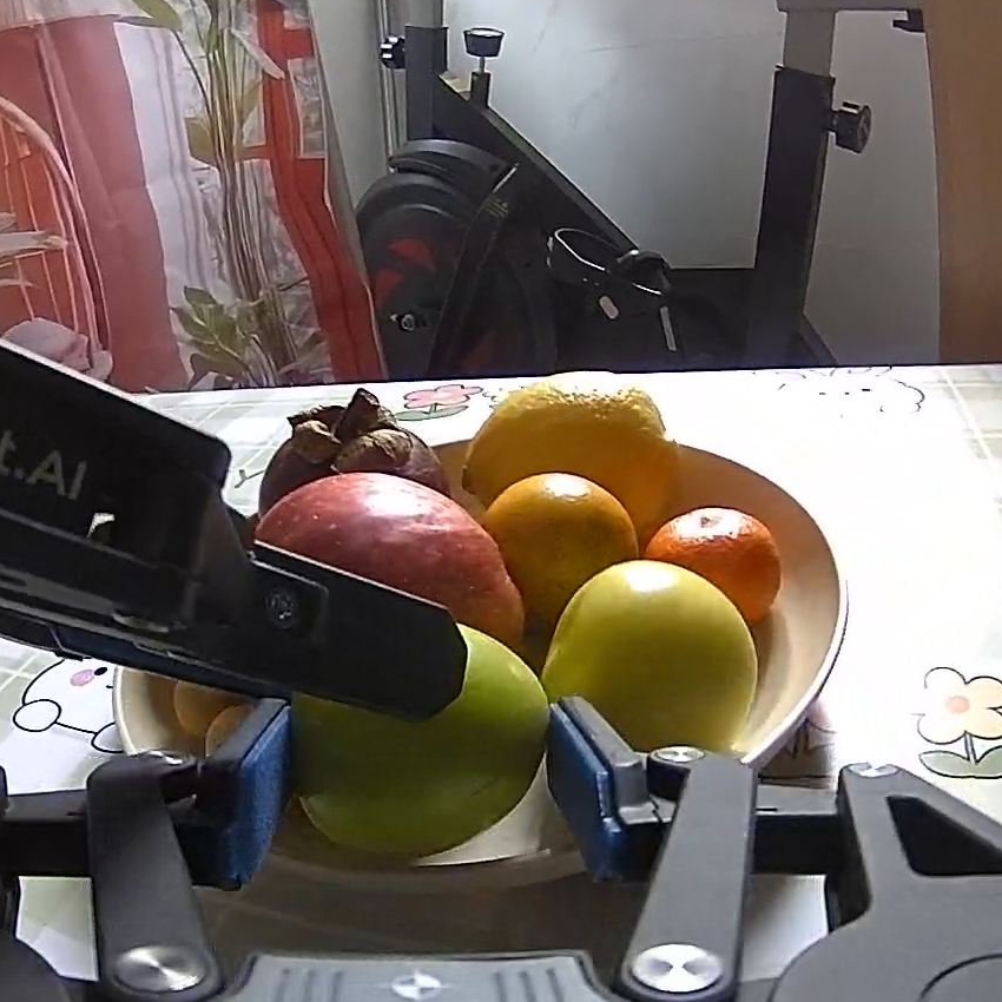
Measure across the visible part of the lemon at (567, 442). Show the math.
Physical size ≈ 6.0 cm
Opposite edges: (482, 425), (677, 465)
Apparent size = √((677 - 482)² + (465 - 425)²) = 199 px
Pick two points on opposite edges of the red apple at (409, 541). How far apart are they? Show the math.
Physical size ≈ 5.6 cm
Opposite edges: (292, 492), (514, 586)
Apparent size = √((514 - 292)² + (586 - 492)²) = 241 px
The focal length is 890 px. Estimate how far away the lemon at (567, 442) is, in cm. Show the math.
Distance = focal length × physical size / apparent size = 890 × 6.0 / 199 = 26.8 cm
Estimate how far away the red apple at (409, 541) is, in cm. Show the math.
Distance = focal length × physical size / apparent size = 890 × 5.6 / 241 = 20.7 cm
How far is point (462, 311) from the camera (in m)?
1.257
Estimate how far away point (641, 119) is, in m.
1.250
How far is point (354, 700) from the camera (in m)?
0.120
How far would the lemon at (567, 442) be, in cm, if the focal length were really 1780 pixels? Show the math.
Distance = focal length × physical size / apparent size = 1780 × 6.0 / 199 = 53.7 cm
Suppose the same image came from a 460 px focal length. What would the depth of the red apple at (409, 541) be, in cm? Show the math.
Distance = focal length × physical size / apparent size = 460 × 5.6 / 241 = 10.7 cm
